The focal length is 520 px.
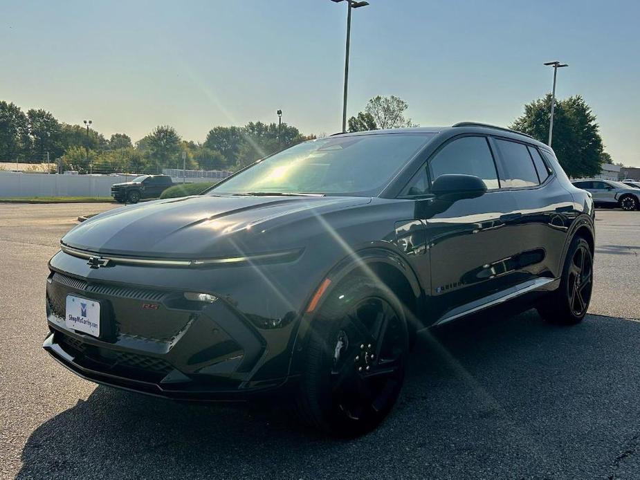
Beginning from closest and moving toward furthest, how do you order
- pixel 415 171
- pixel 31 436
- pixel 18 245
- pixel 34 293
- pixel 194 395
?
1. pixel 194 395
2. pixel 31 436
3. pixel 415 171
4. pixel 34 293
5. pixel 18 245

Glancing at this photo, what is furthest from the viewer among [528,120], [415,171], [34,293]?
[528,120]

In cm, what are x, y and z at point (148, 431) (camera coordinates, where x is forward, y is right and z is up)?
(270, -89, -99)

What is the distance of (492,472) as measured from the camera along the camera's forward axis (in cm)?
234

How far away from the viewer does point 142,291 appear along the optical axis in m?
2.24

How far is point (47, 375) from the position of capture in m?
3.46

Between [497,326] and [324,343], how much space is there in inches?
123

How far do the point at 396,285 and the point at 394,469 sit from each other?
0.97 metres

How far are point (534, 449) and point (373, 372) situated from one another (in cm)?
86

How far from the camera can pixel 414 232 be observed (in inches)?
116

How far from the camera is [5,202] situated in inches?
1121

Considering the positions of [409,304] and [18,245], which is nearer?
[409,304]

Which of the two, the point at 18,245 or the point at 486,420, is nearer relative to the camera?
the point at 486,420

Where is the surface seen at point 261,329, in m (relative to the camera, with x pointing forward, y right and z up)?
(2.18, -0.25, -0.37)

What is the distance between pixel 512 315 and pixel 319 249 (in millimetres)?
2288

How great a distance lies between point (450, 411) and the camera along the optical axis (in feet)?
9.85

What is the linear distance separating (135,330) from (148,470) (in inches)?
25.2

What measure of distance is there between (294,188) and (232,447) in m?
1.62

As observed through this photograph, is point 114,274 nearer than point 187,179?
Yes

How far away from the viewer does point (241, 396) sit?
7.17 feet

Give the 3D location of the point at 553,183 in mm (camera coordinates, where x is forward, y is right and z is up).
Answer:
(4738, 2114, 511)

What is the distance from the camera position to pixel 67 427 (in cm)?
273

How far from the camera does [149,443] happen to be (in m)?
2.56
